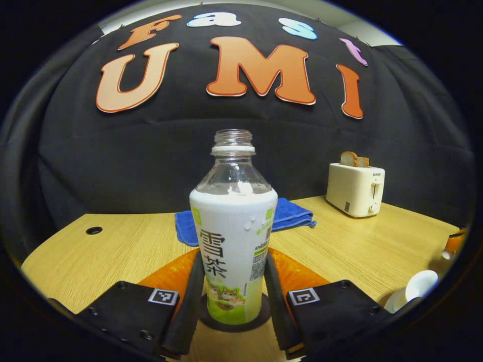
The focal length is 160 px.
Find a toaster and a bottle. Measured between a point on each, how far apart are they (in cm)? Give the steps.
Toaster: at (355, 183), depth: about 19.6 cm
Bottle: at (233, 196), depth: about 8.1 cm
Gap in the image plane: about 18.9 cm
Depth gap = 19.6 - 8.1 = 11.5 cm
Total distance = sqrt(gap in the image plane^2 + depth gap^2) = sqrt(18.9^2 + 11.5^2) = 22.1 cm
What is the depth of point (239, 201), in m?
0.08
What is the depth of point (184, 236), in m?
0.18
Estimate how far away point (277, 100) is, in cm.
24.0
